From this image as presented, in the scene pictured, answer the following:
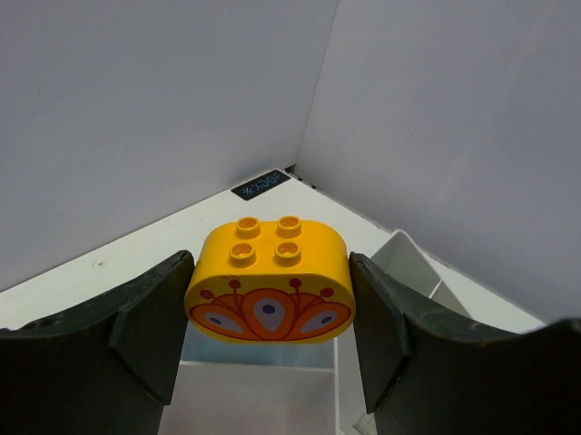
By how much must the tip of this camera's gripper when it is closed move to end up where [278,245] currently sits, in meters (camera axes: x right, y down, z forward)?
(0.003, -0.008, -0.027)

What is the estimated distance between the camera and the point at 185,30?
0.330 meters

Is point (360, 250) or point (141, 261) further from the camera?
point (360, 250)

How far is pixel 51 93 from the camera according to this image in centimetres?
26.7

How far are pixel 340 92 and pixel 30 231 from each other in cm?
43.8

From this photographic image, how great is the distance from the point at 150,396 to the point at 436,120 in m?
0.484

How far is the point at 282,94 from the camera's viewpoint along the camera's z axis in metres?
0.508

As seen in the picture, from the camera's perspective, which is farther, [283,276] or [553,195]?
[553,195]

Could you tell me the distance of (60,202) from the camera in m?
0.320

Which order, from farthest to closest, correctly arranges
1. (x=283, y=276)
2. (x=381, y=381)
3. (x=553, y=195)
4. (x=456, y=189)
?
(x=456, y=189), (x=553, y=195), (x=283, y=276), (x=381, y=381)

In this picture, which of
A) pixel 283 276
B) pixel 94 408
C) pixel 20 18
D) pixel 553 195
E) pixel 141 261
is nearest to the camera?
pixel 94 408

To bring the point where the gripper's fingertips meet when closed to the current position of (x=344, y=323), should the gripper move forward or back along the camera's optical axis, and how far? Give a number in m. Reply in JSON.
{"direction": "back", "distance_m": 0.020}

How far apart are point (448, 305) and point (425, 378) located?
0.246m

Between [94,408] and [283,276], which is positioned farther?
[283,276]

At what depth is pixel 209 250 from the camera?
132 millimetres

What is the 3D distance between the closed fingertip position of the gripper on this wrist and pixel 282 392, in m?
0.104

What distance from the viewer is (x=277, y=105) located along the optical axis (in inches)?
20.17

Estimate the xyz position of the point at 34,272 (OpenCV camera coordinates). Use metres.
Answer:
(-0.237, 0.049, 0.334)

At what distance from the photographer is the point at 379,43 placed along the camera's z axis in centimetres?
48.0

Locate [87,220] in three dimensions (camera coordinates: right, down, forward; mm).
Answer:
(-196, 0, 353)

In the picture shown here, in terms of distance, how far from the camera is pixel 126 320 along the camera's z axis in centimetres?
8.5

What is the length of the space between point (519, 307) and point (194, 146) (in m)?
0.486

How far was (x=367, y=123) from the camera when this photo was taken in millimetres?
537

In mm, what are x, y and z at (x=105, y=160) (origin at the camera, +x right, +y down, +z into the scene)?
(-169, -57, 336)

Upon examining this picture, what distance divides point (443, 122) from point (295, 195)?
0.745 ft

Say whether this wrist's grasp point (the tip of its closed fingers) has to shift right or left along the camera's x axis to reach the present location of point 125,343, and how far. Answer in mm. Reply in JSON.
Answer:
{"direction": "left", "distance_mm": 32}

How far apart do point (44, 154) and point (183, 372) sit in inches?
8.64
